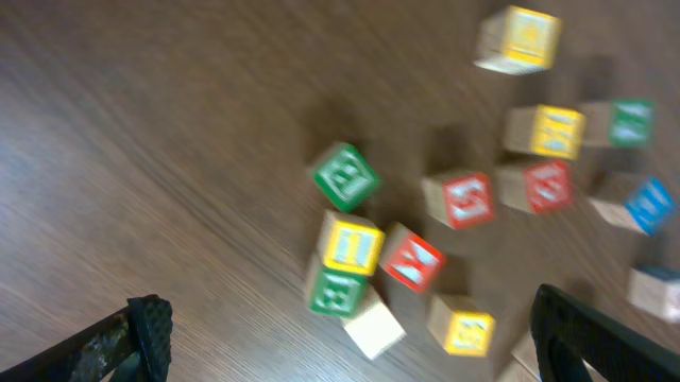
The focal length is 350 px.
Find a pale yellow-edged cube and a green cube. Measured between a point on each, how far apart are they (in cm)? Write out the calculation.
Pale yellow-edged cube: pixel (521, 31), depth ≈ 21.3 cm
Green cube: pixel (345, 178), depth ≈ 20.7 cm
Offset across the image ≈ 14.3 cm
Depth offset = 21.3 - 20.7 = 0.6 cm
Total distance = sqrt(offset across the image^2 + depth offset^2) = sqrt(14.3^2 + 0.6^2) = 14.3 cm
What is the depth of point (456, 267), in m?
0.265
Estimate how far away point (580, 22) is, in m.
0.252
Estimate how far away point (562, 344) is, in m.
0.076
